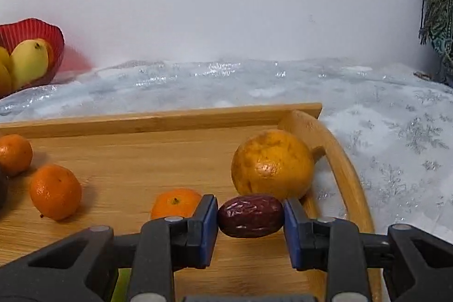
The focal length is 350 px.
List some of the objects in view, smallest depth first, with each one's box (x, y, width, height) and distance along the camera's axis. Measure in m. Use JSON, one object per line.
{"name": "orange fruit", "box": [151, 188, 51, 32], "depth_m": 0.190}
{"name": "orange fruit", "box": [231, 129, 84, 72], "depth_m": 0.200}
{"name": "orange fruit", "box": [29, 164, 53, 57], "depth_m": 0.201}
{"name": "yellow pear", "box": [10, 39, 39, 51], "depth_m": 0.463}

